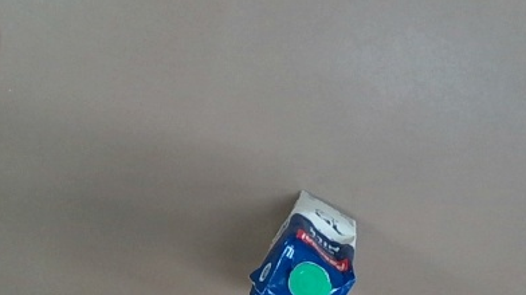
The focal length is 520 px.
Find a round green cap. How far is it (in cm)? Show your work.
Location: (310, 284)
Opposite edges: (289, 282), (330, 282)
Span in the image = 330 - 289 = 41 px
Actual span ≈ 3.4 cm
Distance from the camera = focal length · actual span / span in the image = 520 · 3.4 / 41 = 43.1 cm
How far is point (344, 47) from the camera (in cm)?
58.9
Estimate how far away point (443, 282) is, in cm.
62.9
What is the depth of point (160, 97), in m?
0.607
